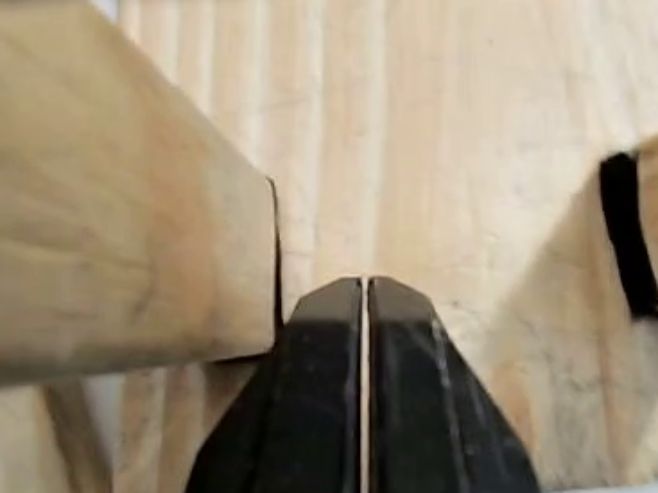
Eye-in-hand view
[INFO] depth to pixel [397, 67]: 13 cm
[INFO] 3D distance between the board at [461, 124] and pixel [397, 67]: 2 cm
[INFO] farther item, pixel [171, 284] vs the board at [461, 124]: The board at [461, 124]
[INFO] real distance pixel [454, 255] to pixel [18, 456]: 10 cm
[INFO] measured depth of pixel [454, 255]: 12 cm
